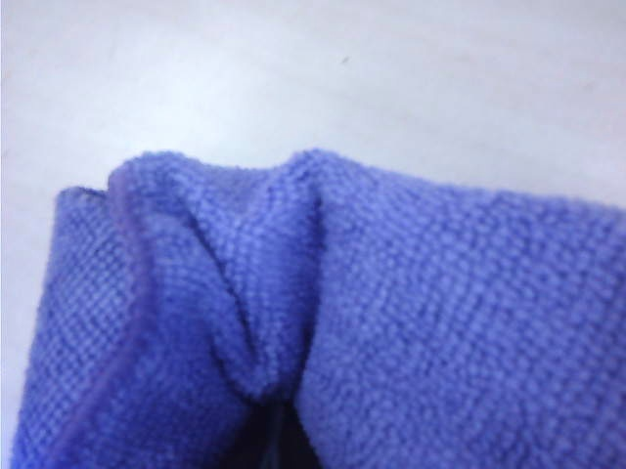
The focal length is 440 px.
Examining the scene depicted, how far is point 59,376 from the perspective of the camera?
0.240 ft

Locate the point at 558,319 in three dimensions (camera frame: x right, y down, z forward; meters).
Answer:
(0.036, 0.013, 0.067)

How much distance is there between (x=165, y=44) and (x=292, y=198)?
3.81 inches

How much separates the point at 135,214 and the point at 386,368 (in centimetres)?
5.1

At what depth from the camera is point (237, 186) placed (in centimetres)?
8.6

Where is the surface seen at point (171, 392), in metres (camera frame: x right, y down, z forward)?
(-0.024, 0.026, 0.073)

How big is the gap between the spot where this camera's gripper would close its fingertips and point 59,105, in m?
0.119

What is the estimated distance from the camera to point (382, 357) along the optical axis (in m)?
0.076

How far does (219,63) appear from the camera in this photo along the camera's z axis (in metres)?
0.142

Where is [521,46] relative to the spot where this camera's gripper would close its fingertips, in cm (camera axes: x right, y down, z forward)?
(6.9, -9.2, 3.6)

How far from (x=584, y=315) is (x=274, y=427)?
0.187 ft

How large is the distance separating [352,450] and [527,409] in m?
0.028

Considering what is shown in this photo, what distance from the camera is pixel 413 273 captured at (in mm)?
74

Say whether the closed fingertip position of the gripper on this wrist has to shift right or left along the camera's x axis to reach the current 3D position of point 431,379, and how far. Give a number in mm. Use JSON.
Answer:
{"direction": "right", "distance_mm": 27}

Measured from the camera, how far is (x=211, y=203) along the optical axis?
0.080 metres

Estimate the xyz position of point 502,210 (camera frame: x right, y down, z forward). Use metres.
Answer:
(0.029, -0.004, 0.071)

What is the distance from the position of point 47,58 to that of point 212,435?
0.452 feet

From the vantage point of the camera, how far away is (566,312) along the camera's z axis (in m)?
0.067

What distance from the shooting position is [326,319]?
0.083 metres

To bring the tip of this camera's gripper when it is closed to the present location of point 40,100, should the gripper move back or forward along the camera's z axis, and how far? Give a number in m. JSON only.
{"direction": "forward", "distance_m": 0.049}

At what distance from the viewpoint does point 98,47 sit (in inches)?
5.83

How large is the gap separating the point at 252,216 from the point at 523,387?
0.051 meters
